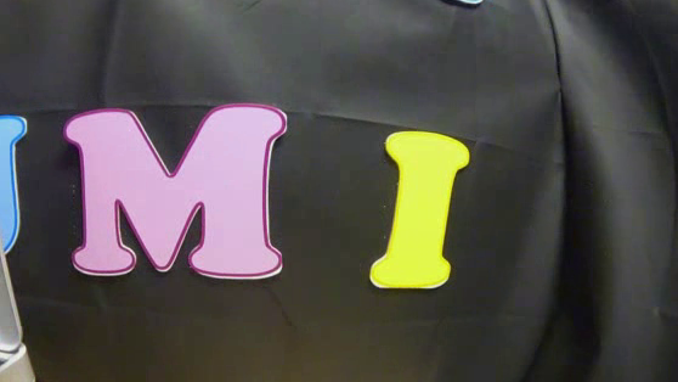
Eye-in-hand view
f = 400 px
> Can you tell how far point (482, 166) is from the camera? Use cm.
About 67.9cm
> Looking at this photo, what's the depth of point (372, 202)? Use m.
About 0.617m
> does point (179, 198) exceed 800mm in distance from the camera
No
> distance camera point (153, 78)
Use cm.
About 52.3cm
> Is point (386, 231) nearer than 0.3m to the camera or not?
No
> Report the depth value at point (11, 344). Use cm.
About 26.6cm
